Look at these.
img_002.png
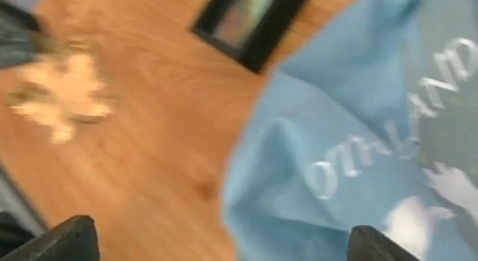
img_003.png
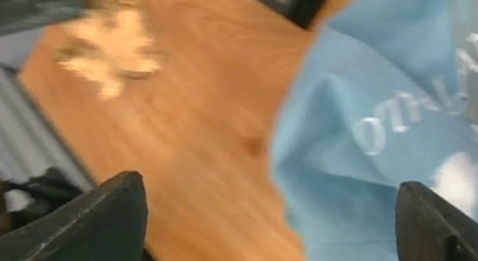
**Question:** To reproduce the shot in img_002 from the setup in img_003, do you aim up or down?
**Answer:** up

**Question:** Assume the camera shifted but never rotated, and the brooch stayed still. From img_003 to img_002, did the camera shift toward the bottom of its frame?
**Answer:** no

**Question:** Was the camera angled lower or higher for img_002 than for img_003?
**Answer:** higher

